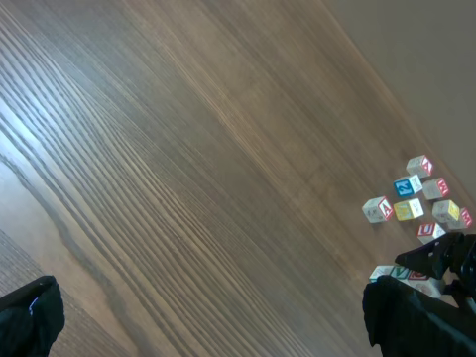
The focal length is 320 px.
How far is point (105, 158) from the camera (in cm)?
35.3
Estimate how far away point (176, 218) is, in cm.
37.2
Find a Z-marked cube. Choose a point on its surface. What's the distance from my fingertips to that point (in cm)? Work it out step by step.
Where the fingertips would meet: at (216, 293), depth ≈ 9.5 cm
Z-marked cube: at (378, 208), depth ≈ 50.2 cm
Ahead = object depth − fingertip depth = 50.2 − 9.5 = 40.7 cm
Right of the fingertips ≈ 24.9 cm
Down from the fingertips ≈ 1.3 cm
Total distance = √(ahead² + right² + down²) = √(40.7² + 24.9² + 1.3²) = 47.7 cm
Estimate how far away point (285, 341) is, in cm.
39.7
